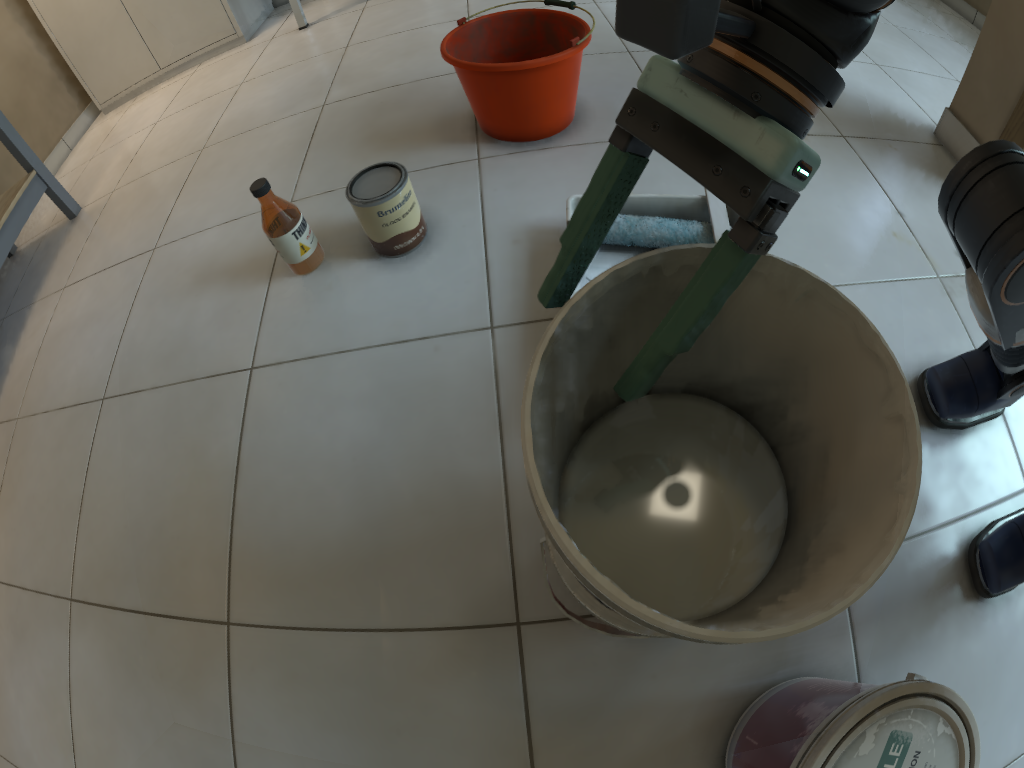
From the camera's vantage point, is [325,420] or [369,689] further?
[325,420]

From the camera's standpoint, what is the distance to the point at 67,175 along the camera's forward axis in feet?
4.54

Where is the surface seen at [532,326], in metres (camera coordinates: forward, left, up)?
(0.701, -0.029, 0.081)

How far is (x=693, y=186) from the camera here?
2.608 feet

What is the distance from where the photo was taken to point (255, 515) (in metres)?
0.62

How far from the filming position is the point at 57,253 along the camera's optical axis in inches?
42.69

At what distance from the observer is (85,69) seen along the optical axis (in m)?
1.37

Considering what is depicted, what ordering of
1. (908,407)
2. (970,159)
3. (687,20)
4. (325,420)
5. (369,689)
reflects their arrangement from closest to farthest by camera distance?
(687,20) → (908,407) → (970,159) → (369,689) → (325,420)

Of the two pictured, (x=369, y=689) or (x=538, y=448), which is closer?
(x=538, y=448)

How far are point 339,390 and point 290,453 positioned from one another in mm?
116

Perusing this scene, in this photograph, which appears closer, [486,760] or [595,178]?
[595,178]

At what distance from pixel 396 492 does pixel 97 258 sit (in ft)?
3.79

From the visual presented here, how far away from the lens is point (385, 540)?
23.14 inches

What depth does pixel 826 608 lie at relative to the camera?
154 mm

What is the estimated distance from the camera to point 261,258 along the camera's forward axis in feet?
2.81

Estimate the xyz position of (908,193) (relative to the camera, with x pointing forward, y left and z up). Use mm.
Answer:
(745, -810, 389)

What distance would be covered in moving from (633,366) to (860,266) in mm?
709

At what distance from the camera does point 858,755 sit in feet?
0.79

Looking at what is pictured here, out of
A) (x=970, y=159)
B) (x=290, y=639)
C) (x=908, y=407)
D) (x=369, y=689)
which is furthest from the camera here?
(x=290, y=639)

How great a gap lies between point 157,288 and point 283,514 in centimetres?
65.1

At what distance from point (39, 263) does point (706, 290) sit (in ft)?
6.25

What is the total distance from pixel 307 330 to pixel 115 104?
7.186 ft

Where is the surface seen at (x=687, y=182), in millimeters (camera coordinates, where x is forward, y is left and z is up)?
(801, -311, 357)
